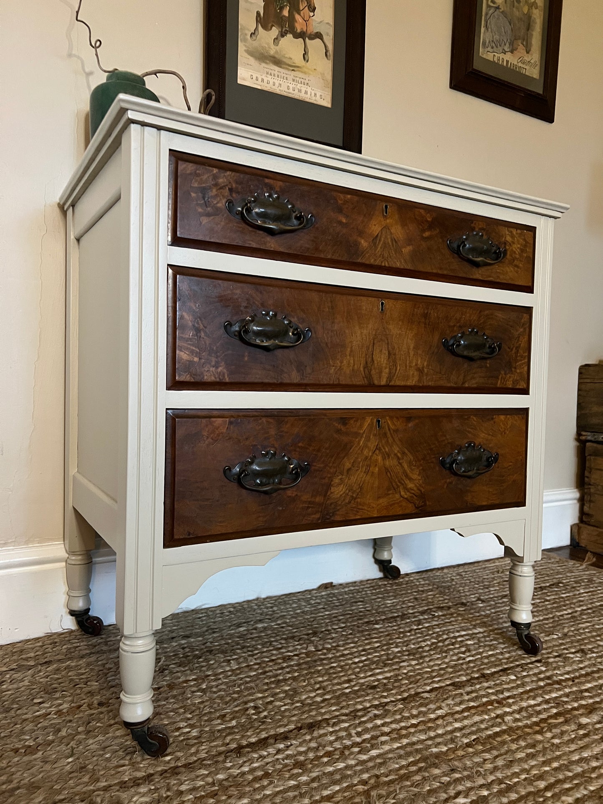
Not the length, the width: how wide is the painted wood corner post at (140, 439) in centimetres? 5.4
Not the length, the width: how wide is the chest of drawers at (288, 366) in centimetres? 77.6
The painted wood corner post at (140, 439) — depth in centimetres? 108.4
How far is the bottom drawer at (334, 467) away from the top drawer at (341, 228) in centimetres? 38.1
Tell me the distance between the camera and the molded top edge. In centimetres, please. 115.5
